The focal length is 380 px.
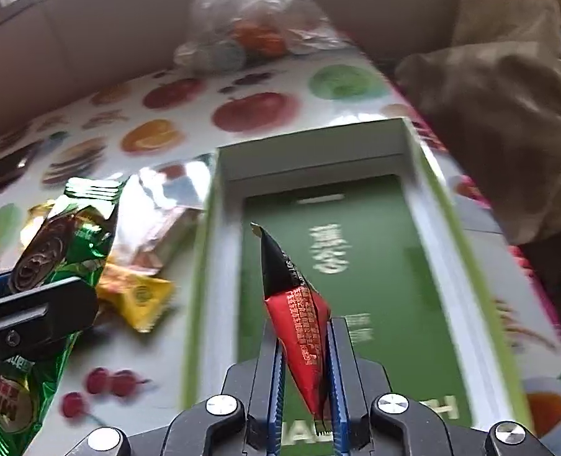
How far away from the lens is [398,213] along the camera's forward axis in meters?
0.25

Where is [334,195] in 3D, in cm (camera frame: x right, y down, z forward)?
(3.9, -2.4, 27.5)

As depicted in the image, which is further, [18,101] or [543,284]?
[18,101]

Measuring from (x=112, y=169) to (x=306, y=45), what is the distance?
0.882 feet

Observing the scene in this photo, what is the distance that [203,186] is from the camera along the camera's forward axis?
31.9cm

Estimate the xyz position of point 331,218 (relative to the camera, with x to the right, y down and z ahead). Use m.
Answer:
(0.034, -0.006, 0.259)

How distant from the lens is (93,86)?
58.4cm

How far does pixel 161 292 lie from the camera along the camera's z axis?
23.5cm

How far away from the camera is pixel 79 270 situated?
12.9cm

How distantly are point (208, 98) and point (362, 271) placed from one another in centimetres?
31.4

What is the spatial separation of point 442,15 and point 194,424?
71.4cm

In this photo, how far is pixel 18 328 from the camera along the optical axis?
94 mm

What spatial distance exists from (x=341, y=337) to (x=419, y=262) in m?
0.14

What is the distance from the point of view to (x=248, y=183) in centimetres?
29.9

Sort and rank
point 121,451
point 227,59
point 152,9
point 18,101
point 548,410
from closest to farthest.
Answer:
point 121,451, point 548,410, point 227,59, point 152,9, point 18,101

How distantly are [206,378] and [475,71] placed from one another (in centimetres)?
53.9

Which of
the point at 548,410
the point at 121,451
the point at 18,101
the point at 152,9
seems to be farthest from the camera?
the point at 18,101

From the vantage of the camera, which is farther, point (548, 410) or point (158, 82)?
point (158, 82)

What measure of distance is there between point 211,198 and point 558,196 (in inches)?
17.89

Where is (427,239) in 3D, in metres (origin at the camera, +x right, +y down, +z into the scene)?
(0.093, 0.007, 0.230)

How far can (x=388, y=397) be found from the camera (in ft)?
0.26

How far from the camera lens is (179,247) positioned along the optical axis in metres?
0.27

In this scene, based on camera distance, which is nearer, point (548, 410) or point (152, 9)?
point (548, 410)
